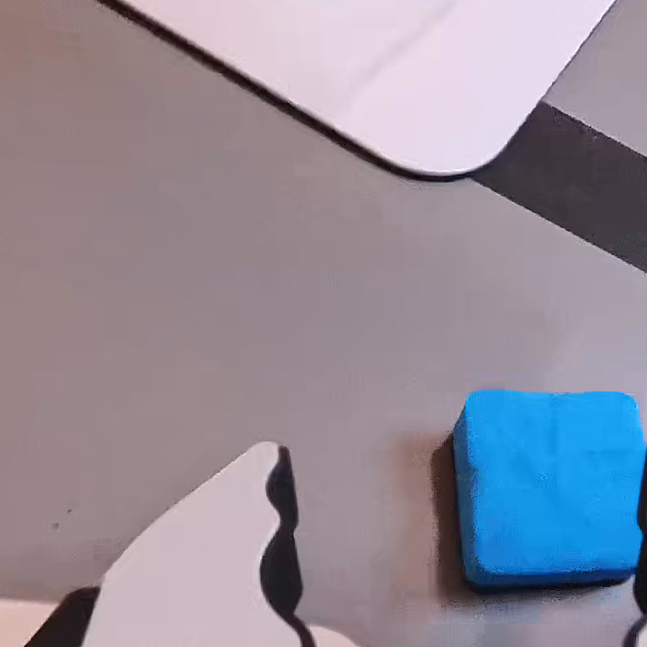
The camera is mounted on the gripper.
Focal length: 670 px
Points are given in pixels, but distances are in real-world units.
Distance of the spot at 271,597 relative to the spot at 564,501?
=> 9.3 cm
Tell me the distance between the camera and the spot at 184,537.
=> 10.1 cm
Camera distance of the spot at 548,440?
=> 16.5 cm
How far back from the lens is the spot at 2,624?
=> 16.3 cm
